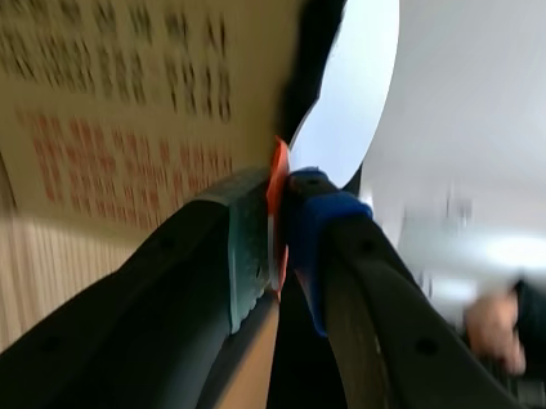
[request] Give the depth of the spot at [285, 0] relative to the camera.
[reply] 0.11 m.
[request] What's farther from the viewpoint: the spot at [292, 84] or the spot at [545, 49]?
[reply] The spot at [545, 49].
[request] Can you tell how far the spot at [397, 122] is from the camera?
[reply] 2.14 m.
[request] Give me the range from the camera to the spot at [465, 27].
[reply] 1.43 m.
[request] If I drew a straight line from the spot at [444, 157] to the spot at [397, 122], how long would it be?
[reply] 0.34 m.
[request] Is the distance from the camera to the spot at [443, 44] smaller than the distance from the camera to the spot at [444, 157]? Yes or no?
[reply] Yes.
